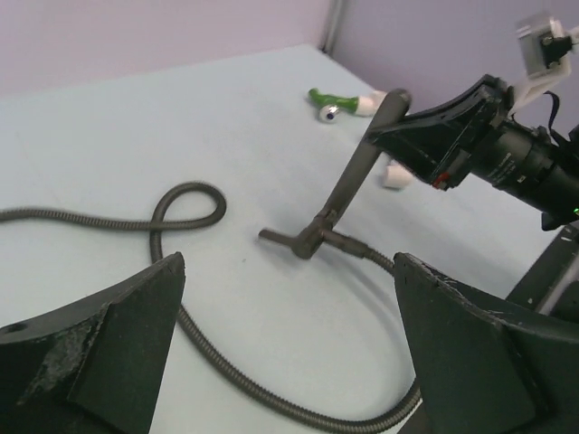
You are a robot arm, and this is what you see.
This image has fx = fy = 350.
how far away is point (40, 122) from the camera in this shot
Approximately 52.4 cm.
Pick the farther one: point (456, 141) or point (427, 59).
Point (427, 59).
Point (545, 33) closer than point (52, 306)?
Yes.
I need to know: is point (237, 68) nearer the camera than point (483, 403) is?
No.
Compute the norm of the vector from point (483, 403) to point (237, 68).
Approximately 77.4 cm.
